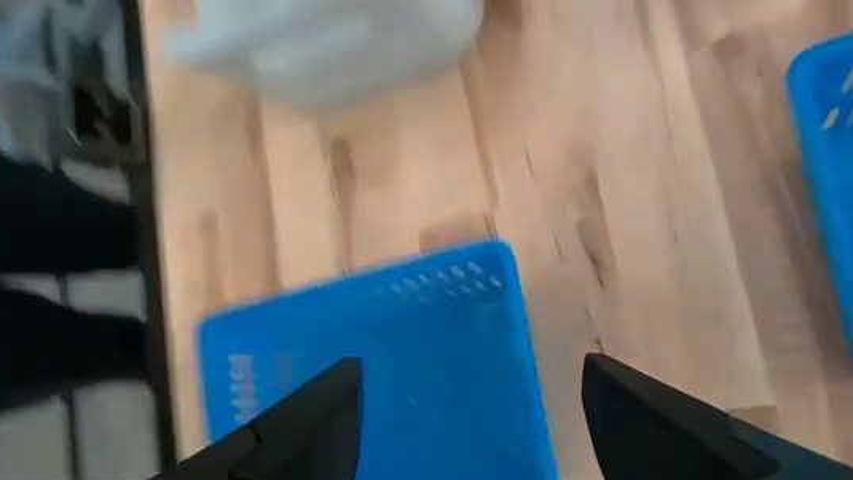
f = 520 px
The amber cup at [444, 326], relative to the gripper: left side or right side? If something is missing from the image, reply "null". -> null
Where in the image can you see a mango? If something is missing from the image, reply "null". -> null
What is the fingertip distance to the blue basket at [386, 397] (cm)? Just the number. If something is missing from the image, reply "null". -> 15.4
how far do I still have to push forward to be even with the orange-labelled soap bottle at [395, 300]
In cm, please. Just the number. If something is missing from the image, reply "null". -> null
